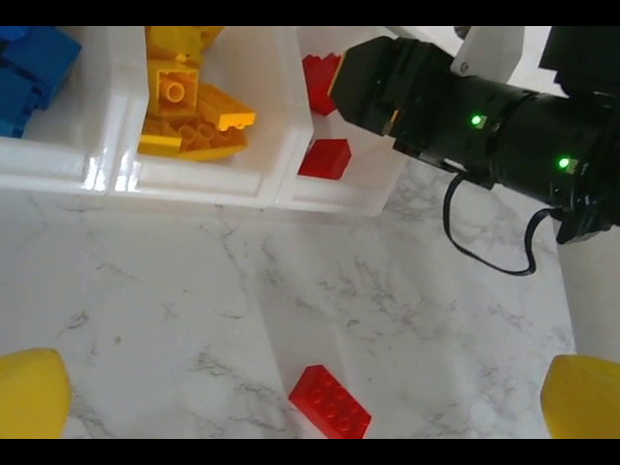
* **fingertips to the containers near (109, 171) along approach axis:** 192 millimetres
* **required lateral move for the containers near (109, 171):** left
